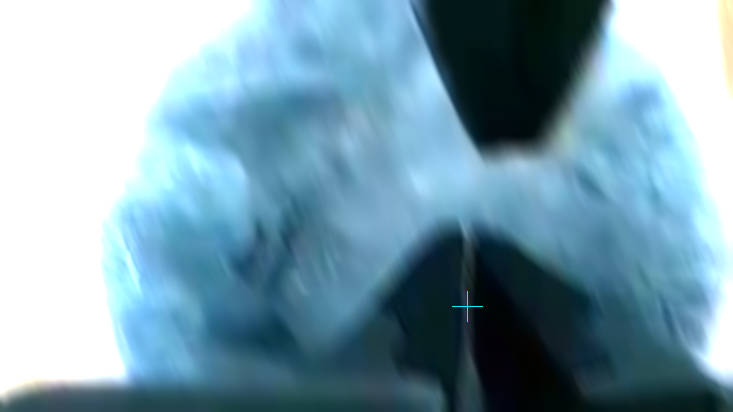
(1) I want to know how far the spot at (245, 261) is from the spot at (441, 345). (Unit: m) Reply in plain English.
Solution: 0.067 m or so.
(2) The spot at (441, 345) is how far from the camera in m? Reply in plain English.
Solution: The spot at (441, 345) sits about 0.065 m away.
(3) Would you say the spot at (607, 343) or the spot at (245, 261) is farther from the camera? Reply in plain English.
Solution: the spot at (245, 261)
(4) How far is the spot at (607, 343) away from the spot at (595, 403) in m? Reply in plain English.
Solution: Roughly 0.014 m in a straight line.
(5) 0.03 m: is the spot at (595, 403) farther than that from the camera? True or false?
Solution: True.
